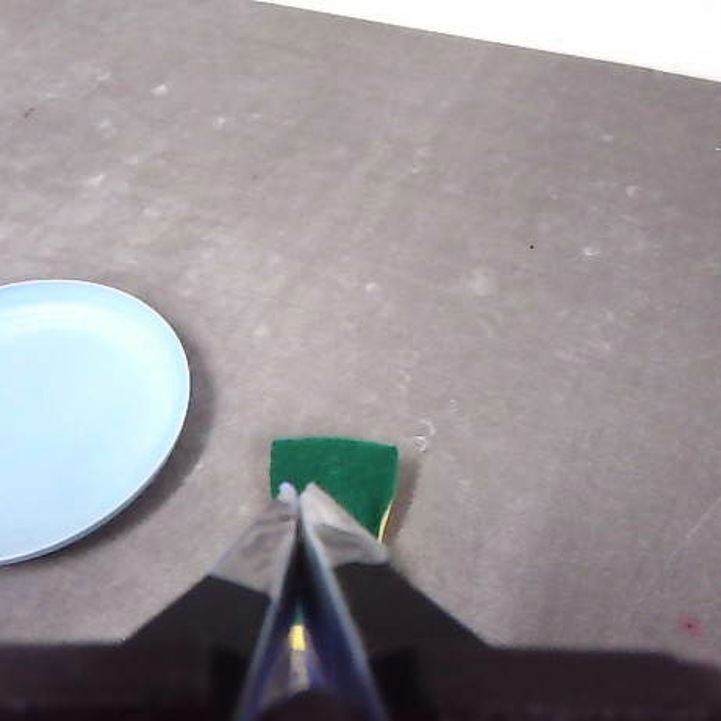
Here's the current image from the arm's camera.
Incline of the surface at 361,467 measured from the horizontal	11 deg
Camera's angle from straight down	40 deg
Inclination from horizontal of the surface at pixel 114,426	2 deg
